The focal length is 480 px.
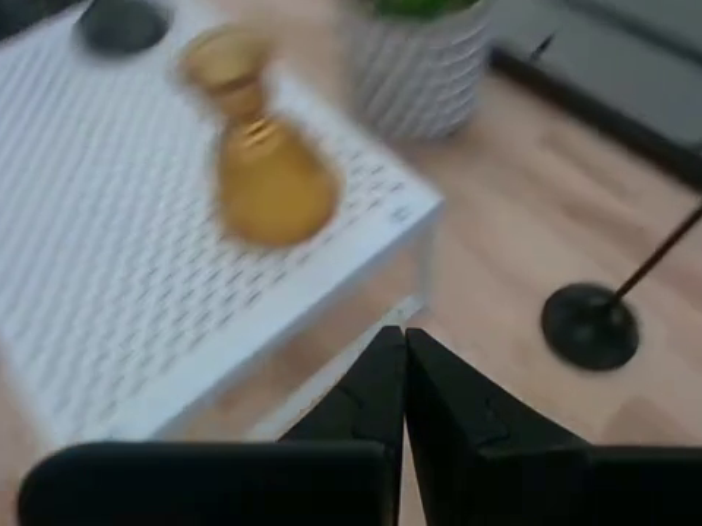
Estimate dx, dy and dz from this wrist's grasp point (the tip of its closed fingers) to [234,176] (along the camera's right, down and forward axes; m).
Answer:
(-0.066, -0.059, 0.112)

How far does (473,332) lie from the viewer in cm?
35.9

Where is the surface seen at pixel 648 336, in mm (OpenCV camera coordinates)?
(220, 55, 345)

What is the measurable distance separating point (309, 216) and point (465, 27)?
8.68 inches

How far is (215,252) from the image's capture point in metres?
0.249

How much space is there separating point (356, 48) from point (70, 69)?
0.211m

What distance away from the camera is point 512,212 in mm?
408

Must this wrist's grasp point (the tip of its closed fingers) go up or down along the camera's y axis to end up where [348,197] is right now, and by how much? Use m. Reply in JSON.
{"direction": "up", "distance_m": 0.054}

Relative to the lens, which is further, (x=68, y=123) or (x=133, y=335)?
(x=68, y=123)

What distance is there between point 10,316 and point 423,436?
0.801 ft

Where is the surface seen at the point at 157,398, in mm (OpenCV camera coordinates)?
(-87, 61, 213)

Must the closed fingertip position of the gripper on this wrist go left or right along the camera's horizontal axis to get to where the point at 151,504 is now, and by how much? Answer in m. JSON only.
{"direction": "left", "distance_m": 0.027}

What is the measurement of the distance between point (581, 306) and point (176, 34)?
0.356 metres

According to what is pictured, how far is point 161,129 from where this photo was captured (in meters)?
0.298

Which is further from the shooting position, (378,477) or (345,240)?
(345,240)

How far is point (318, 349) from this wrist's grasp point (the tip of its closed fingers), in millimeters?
263

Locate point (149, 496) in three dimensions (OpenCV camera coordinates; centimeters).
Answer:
(-1.5, 1.7, 3.5)

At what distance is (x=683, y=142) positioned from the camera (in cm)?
40.8

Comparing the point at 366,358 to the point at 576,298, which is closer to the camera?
the point at 366,358

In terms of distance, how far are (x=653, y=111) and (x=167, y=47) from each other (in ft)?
1.374

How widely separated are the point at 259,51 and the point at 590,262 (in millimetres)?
310

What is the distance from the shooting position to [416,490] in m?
0.314

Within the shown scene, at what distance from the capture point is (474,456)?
2.26 inches

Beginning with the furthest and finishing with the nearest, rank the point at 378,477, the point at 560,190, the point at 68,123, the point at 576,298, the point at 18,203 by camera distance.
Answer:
the point at 560,190, the point at 576,298, the point at 68,123, the point at 18,203, the point at 378,477

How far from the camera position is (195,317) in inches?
9.10

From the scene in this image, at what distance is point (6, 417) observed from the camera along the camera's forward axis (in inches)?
14.17

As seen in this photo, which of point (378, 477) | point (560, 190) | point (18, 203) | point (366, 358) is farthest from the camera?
point (560, 190)
